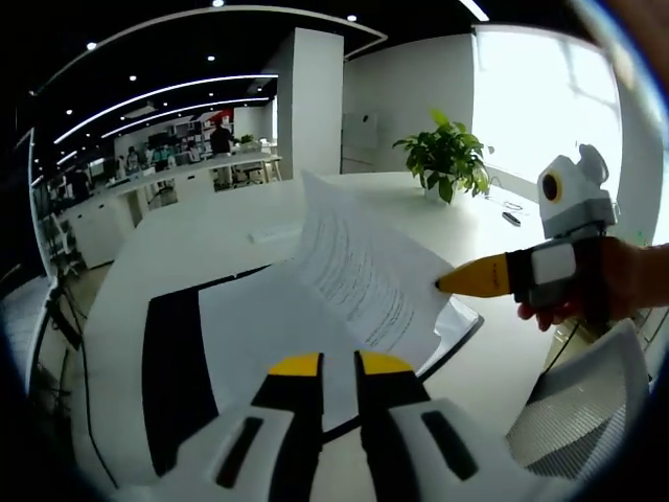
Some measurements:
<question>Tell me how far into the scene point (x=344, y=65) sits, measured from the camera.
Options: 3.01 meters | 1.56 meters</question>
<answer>3.01 meters</answer>
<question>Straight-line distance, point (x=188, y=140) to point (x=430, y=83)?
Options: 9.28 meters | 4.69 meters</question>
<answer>4.69 meters</answer>
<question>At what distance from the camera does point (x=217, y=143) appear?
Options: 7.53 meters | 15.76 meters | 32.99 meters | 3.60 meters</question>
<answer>3.60 meters</answer>
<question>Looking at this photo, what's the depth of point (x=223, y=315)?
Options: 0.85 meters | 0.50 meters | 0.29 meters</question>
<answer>0.29 meters</answer>
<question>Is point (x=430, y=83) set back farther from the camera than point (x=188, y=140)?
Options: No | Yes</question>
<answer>No</answer>
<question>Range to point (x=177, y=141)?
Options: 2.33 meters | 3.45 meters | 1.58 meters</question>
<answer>3.45 meters</answer>
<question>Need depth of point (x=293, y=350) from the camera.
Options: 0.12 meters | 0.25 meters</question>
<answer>0.25 meters</answer>
